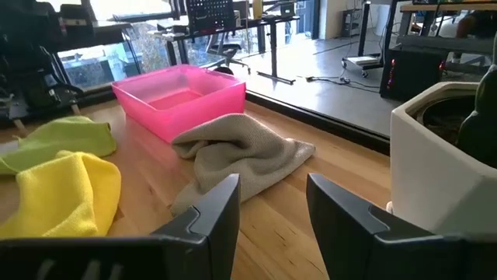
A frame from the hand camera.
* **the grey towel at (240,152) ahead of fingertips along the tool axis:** 208 mm
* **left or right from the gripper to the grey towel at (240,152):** left
